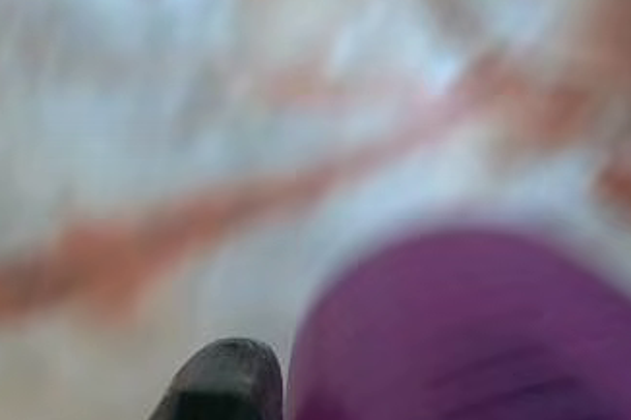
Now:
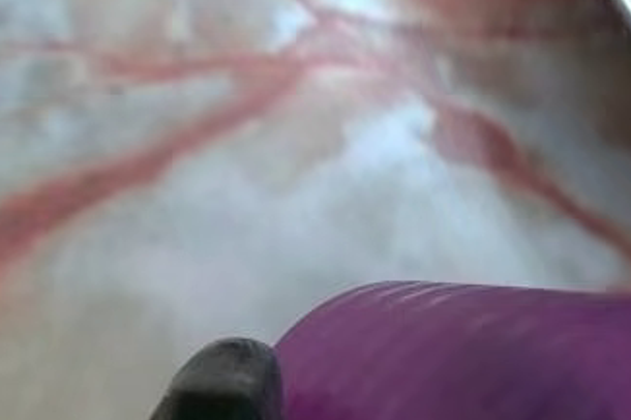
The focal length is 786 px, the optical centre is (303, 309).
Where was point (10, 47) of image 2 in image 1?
[170, 63]
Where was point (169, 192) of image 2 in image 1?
[324, 216]
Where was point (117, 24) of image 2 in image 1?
[278, 49]
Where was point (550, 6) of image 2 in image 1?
out of view
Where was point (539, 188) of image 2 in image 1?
out of view
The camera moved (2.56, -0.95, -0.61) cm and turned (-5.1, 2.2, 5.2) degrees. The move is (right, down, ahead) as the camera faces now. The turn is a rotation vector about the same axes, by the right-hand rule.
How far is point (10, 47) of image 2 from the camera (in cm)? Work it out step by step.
In image 1: (170, 63)
Lens distortion: small
With the camera's turn undone = (170, 63) rotated by (5.1, -2.2, -5.2) degrees = (108, -3)
Shift in x = 108 − 10 = 98 px
Pixels from centre = 108 − 303 = -195 px
Depth = (focal length × move right − pixels from centre × move ahead) ÷ shift = (786 × 2.56 − (-195) × (-0.61)) ÷ 98 = (2012.16 − 118.95) ÷ 98 = 1893.21 ÷ 98 = 19.3 cm
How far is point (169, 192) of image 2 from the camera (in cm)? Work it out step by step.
In image 1: (324, 216)
Lens distortion: small
With the camera's turn undone = (324, 216) rotated by (5.1, -2.2, -5.2) degrees = (282, 144)
Shift in x = 282 − 169 = 113 px
Pixels from centre = 282 − 303 = -21 px
Depth = (focal length × move right − pixels from centre × move ahead) ÷ shift = (786 × 2.56 − (-21) × (-0.61)) ÷ 113 = (2012.16 − 12.81) ÷ 113 = 1999.35 ÷ 113 = 17.7 cm
